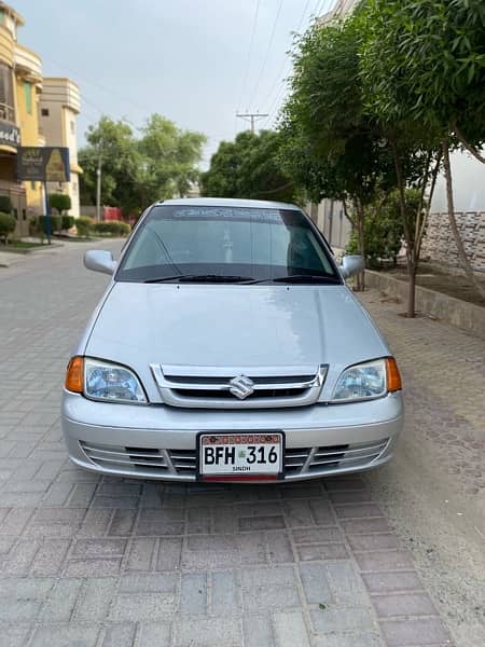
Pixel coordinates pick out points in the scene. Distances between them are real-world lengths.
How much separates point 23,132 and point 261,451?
29702 millimetres

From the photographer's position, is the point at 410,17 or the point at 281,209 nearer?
the point at 410,17

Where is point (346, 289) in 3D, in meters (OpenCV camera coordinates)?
(0.70, -0.23, 3.40)

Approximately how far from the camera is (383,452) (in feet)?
8.54

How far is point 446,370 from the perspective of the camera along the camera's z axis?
5.14m

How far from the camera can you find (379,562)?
237 cm

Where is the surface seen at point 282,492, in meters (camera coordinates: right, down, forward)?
(0.23, 0.97, 2.91)

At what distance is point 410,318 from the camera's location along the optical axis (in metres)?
7.69

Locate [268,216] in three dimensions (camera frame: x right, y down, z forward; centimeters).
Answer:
(21, -85, 403)

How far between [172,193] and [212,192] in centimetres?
2182

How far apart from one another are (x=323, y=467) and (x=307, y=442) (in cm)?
22

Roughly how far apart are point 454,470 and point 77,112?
41120mm

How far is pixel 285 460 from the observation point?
2.39m

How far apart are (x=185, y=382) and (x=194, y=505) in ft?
2.70

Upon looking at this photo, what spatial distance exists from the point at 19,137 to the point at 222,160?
13.2 metres

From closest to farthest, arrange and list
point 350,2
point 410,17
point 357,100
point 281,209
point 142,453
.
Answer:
1. point 142,453
2. point 410,17
3. point 281,209
4. point 357,100
5. point 350,2

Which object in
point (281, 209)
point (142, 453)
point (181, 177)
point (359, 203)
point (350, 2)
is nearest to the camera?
point (142, 453)

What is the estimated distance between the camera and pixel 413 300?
7.70 meters

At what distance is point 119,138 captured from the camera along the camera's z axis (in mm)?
50188

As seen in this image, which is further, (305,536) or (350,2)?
(350,2)

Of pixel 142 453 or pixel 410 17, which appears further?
pixel 410 17

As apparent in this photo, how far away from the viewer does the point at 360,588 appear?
220cm

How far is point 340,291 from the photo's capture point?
3332 mm
